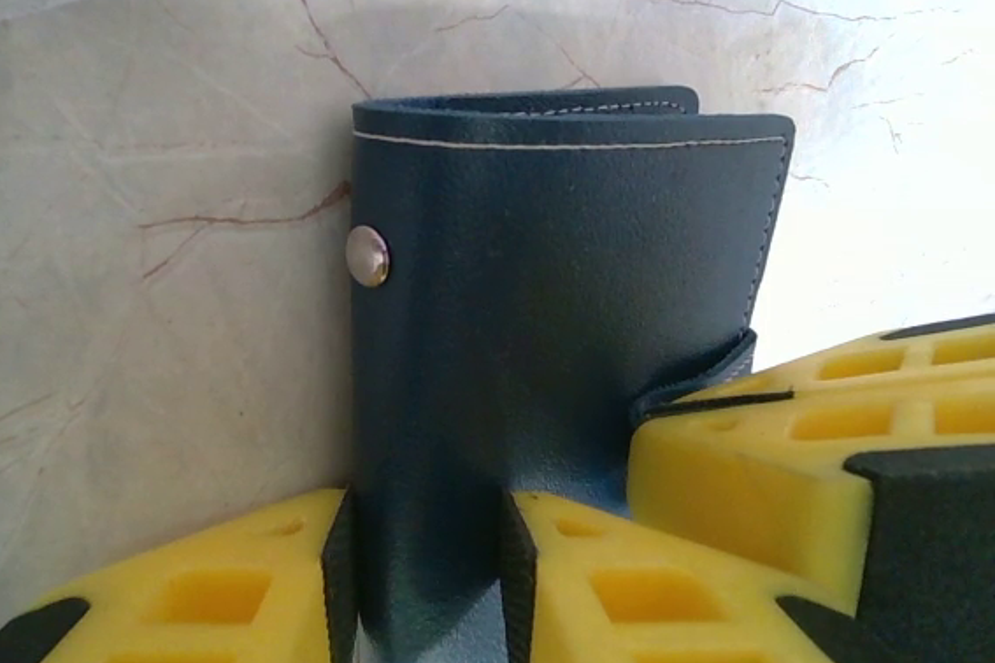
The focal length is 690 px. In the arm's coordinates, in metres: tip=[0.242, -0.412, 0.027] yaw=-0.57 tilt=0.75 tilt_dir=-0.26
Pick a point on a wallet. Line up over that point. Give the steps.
Wallet: at (574, 281)
Where the gripper would land: (429, 527)
Offset right in the image ≈ 0.013 m
Offset up in the image ≈ 0.035 m
Image right, in the arm's axes = (cos(yaw), sin(yaw)) = (cos(-0.57), sin(-0.57)) = (0.842, -0.540)
Image up, in the arm's axes = (-sin(yaw), cos(yaw)) = (0.540, 0.842)
Move = offset right * image right + offset up * image up = 0.013 * (0.842, -0.540) + 0.035 * (0.540, 0.842) = (0.030, 0.022) m
Goal = tip + move = (0.242, -0.412) + (0.030, 0.022) = (0.272, -0.390) m
Length of the move = sqrt(0.030^2 + 0.022^2) = 0.037 m
Lined up before the move (within 0.02 m)? 0.037 >= 0.02, so no
